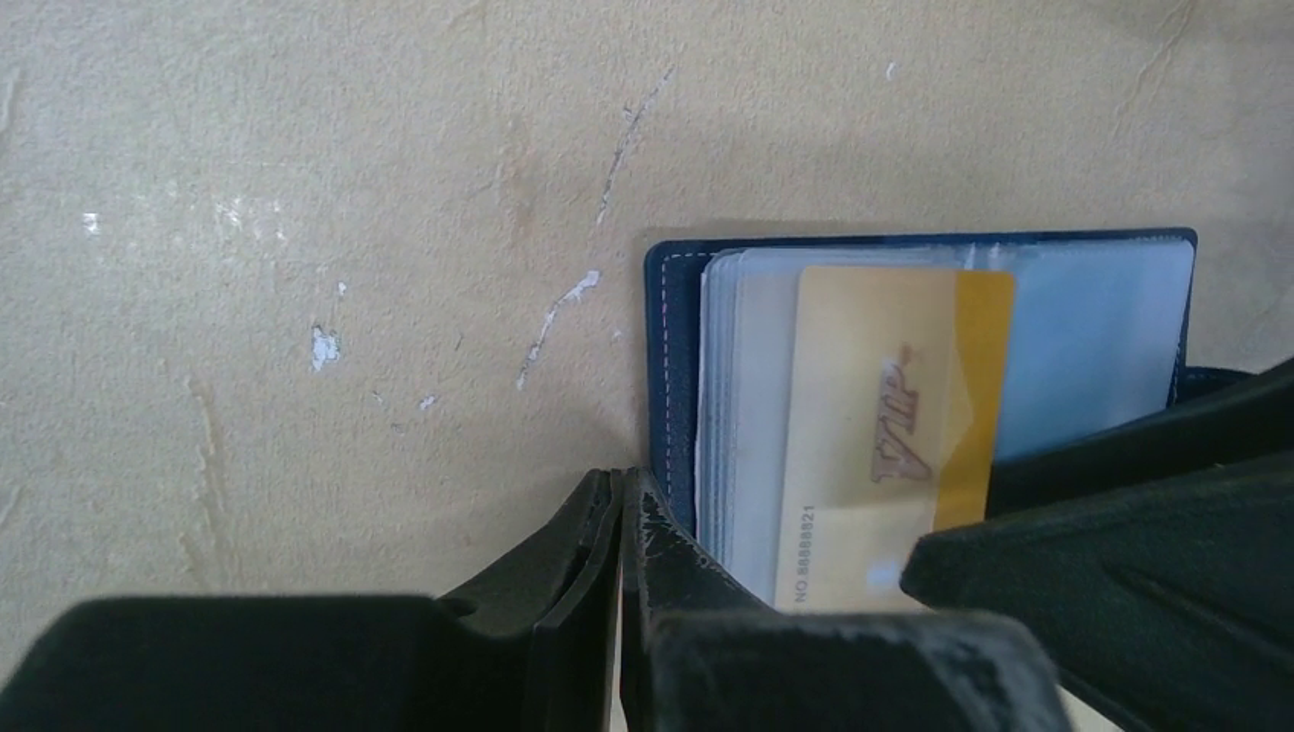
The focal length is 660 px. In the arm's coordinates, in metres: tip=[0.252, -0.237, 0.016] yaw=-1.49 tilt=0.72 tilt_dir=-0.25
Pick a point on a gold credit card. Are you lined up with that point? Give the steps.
Gold credit card: pixel (901, 328)
Going straight down, the gripper lands at: (617, 475)
Offset right in the image: about 0.061 m
Offset up in the image: about 0.035 m
Image right, in the arm's axes = (cos(yaw), sin(yaw)) = (cos(-1.49), sin(-1.49)) = (0.081, -0.997)
Image up, in the arm's axes = (-sin(yaw), cos(yaw)) = (0.997, 0.081)
Move = offset right * image right + offset up * image up = 0.061 * (0.081, -0.997) + 0.035 * (0.997, 0.081) = (0.040, -0.058) m
Target = tip + move = (0.252, -0.237) + (0.040, -0.058) = (0.292, -0.295) m
Distance to move = sqrt(0.040^2 + (-0.058)^2) = 0.070 m
Lined up (within 0.02 m)? 0.070 >= 0.02, so no
